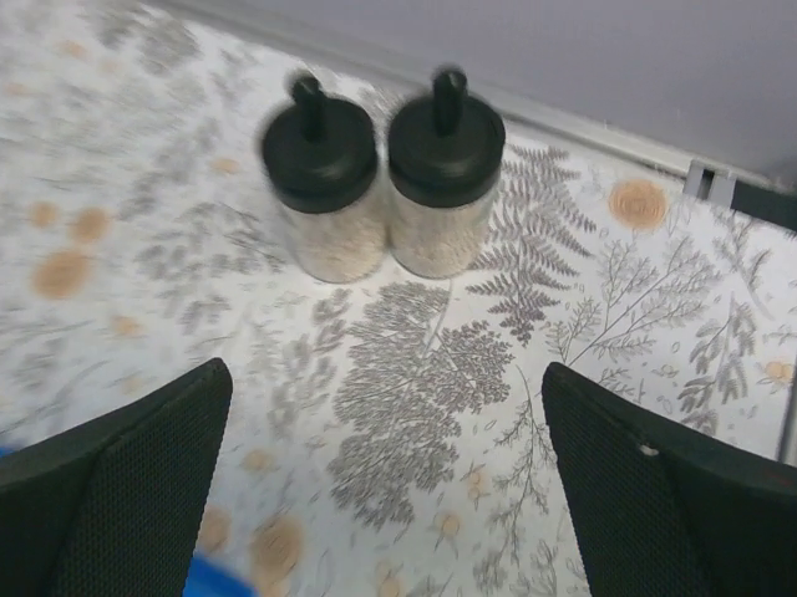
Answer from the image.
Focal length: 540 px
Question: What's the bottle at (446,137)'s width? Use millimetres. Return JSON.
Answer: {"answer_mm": 57}

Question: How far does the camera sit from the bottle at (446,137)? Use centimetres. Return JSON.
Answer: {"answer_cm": 26.6}

